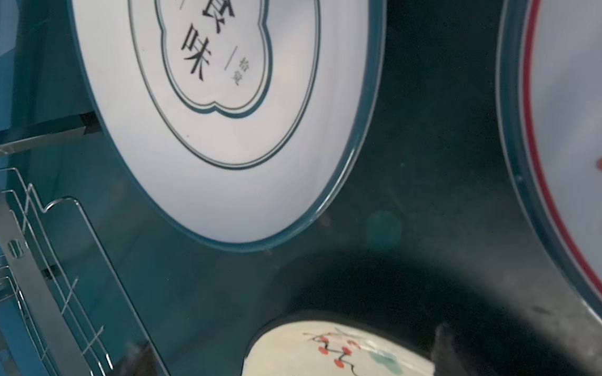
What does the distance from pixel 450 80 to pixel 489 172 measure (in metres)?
0.030

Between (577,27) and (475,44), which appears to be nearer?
(577,27)

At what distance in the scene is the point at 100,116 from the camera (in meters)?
0.210

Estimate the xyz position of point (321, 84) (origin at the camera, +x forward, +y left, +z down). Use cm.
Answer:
(12.8, -0.7, -3.6)

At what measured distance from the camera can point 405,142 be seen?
0.427 ft

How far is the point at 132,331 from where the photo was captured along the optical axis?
1.115ft

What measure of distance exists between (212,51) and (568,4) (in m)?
0.128

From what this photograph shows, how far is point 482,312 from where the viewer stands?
0.438 ft

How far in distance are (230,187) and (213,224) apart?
0.81 inches

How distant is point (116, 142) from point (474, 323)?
0.203m

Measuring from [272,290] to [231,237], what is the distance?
1.81 inches

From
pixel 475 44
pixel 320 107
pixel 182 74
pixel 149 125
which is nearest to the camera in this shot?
pixel 475 44

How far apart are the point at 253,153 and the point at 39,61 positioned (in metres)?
0.253

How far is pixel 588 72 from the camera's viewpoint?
87mm

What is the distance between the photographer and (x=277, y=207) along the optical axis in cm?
15.5

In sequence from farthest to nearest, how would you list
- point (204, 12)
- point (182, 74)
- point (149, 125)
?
point (149, 125) → point (182, 74) → point (204, 12)

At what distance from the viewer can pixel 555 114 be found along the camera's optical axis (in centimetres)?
9.2

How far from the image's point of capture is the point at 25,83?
0.319 metres

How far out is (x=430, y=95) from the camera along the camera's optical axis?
12.0 centimetres

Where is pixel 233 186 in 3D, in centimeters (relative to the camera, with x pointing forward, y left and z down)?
(17.4, 3.4, -0.1)

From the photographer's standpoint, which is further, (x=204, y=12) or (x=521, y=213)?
(x=204, y=12)

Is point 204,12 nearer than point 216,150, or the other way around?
point 204,12

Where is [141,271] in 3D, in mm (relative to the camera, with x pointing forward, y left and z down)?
(290, 132, 63)
